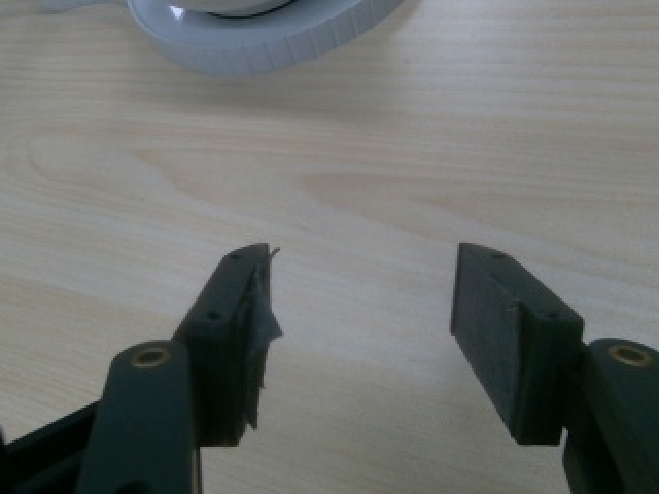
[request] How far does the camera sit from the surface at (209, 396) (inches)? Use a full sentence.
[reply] The camera is separated from the surface at (209, 396) by 2.7 inches.
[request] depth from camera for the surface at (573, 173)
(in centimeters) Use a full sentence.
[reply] From the lens, the surface at (573, 173) is about 15.1 centimeters away.
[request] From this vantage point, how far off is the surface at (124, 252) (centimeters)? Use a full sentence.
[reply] From the lens, the surface at (124, 252) is about 18.2 centimeters away.
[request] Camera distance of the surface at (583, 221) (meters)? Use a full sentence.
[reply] Seen from the camera, the surface at (583, 221) lies at a depth of 0.144 meters.
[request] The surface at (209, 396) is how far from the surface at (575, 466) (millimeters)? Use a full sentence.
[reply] The 3D distance between the surface at (575, 466) and the surface at (209, 396) comes to 58 millimeters.
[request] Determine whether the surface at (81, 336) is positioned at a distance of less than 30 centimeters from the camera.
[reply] Yes
